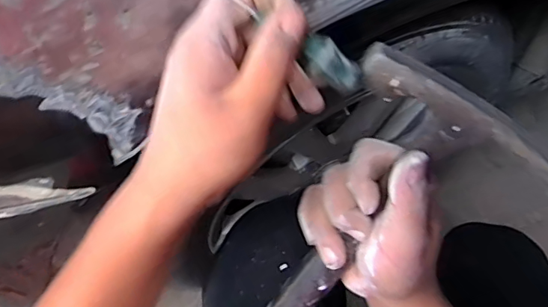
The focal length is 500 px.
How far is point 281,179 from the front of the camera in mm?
674

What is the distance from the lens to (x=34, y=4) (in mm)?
286

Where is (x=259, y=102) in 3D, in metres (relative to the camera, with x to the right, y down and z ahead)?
(-0.008, -0.027, 0.265)

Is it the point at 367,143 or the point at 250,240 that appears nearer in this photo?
the point at 367,143

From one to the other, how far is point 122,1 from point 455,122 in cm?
21.7

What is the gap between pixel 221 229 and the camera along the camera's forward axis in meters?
0.726

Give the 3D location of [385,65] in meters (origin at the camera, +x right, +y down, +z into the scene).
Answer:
(0.064, -0.051, 0.294)

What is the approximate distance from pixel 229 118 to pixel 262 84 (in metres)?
0.025

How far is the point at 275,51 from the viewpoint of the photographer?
0.264 metres

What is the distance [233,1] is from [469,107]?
15.0 centimetres

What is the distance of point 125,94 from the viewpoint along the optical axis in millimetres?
348

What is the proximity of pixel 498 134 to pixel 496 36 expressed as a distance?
399 mm

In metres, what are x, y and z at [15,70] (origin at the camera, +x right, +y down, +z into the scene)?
(-0.166, -0.053, 0.308)

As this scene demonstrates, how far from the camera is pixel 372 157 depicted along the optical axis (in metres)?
0.337

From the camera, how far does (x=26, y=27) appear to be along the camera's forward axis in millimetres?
293

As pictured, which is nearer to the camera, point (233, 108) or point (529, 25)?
point (233, 108)

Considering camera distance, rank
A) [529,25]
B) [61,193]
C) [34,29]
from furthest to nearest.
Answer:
[529,25] > [61,193] > [34,29]

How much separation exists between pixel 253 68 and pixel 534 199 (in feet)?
3.450

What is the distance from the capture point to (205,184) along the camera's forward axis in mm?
277

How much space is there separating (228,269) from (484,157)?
77.7 cm

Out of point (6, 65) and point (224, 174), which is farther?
point (6, 65)

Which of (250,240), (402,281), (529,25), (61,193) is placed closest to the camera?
(402,281)

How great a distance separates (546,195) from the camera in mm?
1127
